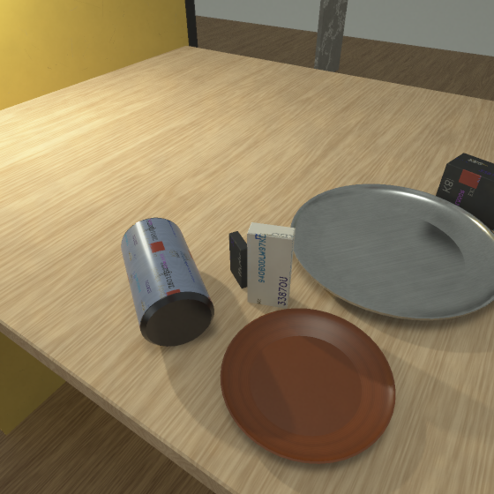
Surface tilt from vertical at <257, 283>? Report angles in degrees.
0

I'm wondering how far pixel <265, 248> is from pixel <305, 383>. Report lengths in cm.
12.0

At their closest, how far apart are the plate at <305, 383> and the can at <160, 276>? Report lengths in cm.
2.5

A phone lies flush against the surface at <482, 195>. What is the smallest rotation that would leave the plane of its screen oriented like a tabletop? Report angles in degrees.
90

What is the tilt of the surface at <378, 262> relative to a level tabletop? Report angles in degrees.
0

